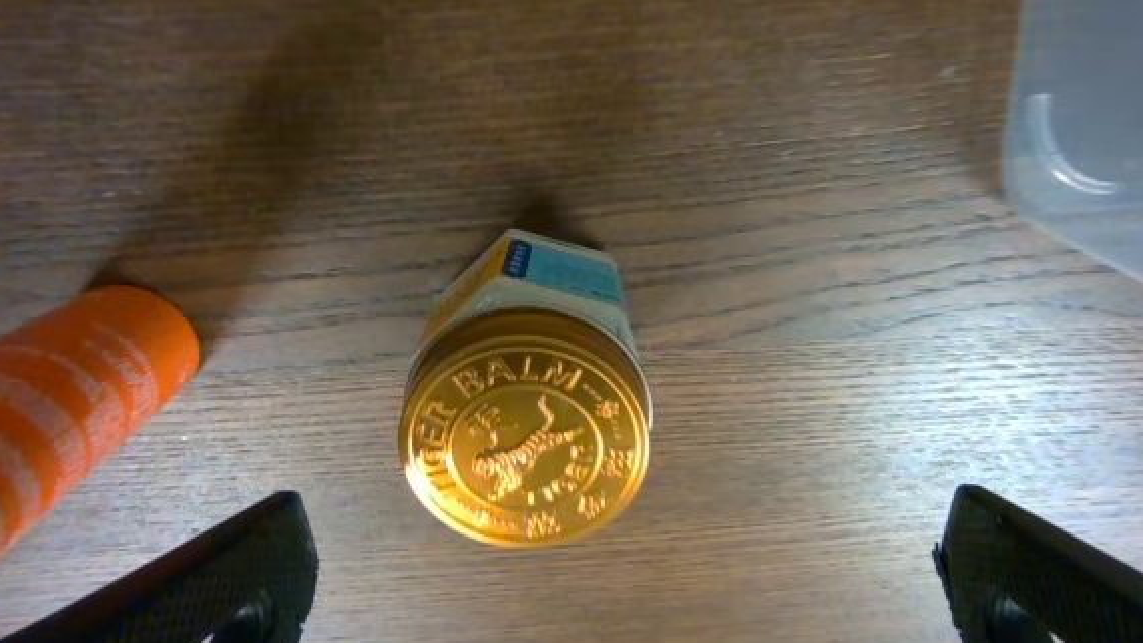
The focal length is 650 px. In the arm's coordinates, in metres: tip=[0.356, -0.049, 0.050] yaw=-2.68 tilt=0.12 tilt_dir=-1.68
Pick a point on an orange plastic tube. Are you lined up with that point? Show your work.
Orange plastic tube: pixel (91, 366)
Spot straight below the gripper: (624, 486)
Gap right in the picture ≈ -0.096 m
Gap up in the picture ≈ 0.011 m
Picture right, in the arm's axes = (cos(yaw), sin(yaw)) = (cos(-2.68), sin(-2.68)) = (-0.895, -0.445)
Picture up, in the arm's axes = (-sin(yaw), cos(yaw)) = (0.445, -0.895)
Move = gap right × picture right + gap up × picture up = -0.096 × (-0.895, -0.445) + 0.011 × (0.445, -0.895) = (0.091, 0.033) m
Goal = tip + move = (0.356, -0.049) + (0.091, 0.033) = (0.447, -0.016) m
Length of the move = √(0.091² + 0.033²) = 0.097 m
Lined up (within 0.02 m)? 0.097 ≥ 0.02, so no
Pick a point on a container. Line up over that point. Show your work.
Container: pixel (1139, 143)
Spot straight below the gripper: (624, 486)
Gap right in the picture ≈ 0.115 m
Gap up in the picture ≈ 0.048 m
Picture right, in the arm's axes = (cos(yaw), sin(yaw)) = (cos(-2.68), sin(-2.68)) = (-0.895, -0.445)
Picture up, in the arm's axes = (-sin(yaw), cos(yaw)) = (0.445, -0.895)
Move = gap right × picture right + gap up × picture up = 0.115 × (-0.895, -0.445) + 0.048 × (0.445, -0.895) = (-0.082, -0.094) m
Goal = tip + move = (0.356, -0.049) + (-0.082, -0.094) = (0.274, -0.143) m
Length of the move = √((-0.082)² + (-0.094)²) = 0.125 m
Lined up before moving (within 0.02 m)? 0.125 ≥ 0.02, so no
